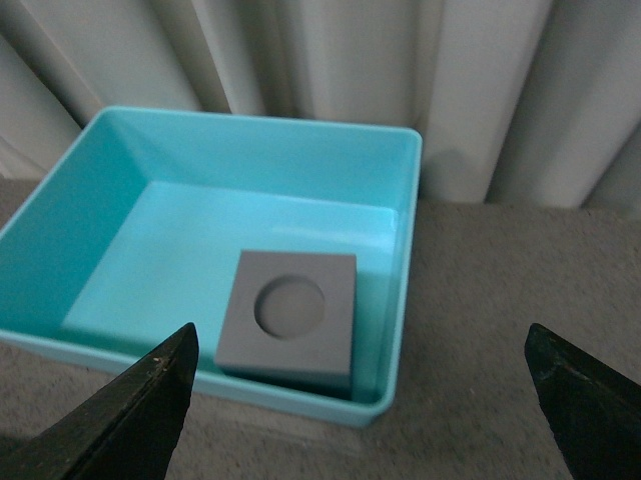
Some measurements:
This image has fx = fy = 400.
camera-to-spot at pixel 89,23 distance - 32.0cm.
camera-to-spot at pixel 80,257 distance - 38.9cm.
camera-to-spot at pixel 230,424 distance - 31.3cm.
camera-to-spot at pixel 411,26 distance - 32.2cm.
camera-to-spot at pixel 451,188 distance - 41.9cm.
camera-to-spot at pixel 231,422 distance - 31.4cm.
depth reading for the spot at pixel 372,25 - 31.1cm.
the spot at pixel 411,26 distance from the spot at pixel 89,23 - 26.1cm.
